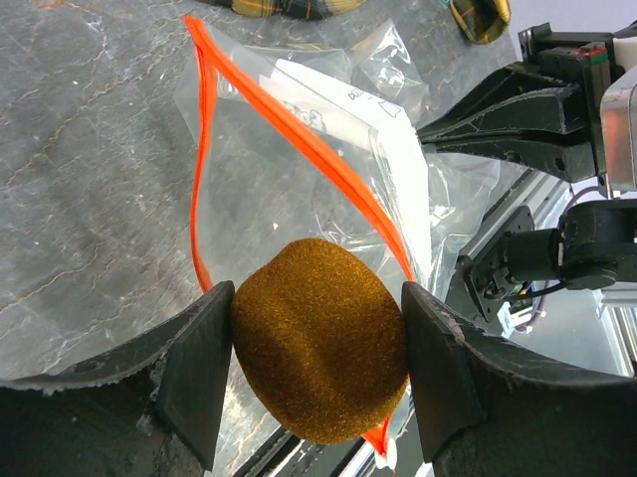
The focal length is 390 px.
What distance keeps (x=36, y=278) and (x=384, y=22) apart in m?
0.386

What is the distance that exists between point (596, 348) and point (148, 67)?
799 millimetres

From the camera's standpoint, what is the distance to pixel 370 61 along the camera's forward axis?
378 millimetres

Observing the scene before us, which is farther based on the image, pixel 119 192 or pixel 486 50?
pixel 486 50

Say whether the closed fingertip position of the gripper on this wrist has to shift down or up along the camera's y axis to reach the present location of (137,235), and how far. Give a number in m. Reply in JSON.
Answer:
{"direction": "up", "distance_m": 0.021}

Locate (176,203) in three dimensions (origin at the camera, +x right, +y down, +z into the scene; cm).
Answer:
(-9.3, -2.2, 24.4)

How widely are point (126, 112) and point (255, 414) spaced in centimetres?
21.0

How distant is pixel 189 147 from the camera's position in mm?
254

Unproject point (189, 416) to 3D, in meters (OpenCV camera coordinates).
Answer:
(-0.033, 0.043, 0.093)

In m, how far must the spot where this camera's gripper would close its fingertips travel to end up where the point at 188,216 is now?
0.134

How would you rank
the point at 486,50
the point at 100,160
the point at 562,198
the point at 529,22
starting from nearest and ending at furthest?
1. the point at 100,160
2. the point at 486,50
3. the point at 529,22
4. the point at 562,198

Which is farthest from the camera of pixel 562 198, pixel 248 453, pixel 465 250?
pixel 562 198

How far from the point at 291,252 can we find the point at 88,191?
0.484 ft

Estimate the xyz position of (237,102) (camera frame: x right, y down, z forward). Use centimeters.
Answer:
(-6.3, -9.8, 28.1)

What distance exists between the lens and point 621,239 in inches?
14.80

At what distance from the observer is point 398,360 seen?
123 mm

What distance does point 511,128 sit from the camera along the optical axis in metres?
0.220

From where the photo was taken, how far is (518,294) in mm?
500

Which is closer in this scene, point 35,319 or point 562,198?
point 35,319

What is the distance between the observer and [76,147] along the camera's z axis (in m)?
0.212

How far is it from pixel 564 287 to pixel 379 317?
1.314ft

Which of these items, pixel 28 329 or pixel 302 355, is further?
pixel 28 329

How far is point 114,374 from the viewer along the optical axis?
0.226ft

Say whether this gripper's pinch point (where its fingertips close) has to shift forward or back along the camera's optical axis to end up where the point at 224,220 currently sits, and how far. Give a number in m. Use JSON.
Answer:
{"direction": "forward", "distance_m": 0.114}

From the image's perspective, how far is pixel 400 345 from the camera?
0.408 ft

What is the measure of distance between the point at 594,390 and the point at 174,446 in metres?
0.081

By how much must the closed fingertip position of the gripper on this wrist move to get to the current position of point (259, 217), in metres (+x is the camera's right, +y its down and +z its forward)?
(-0.045, -0.034, 0.132)
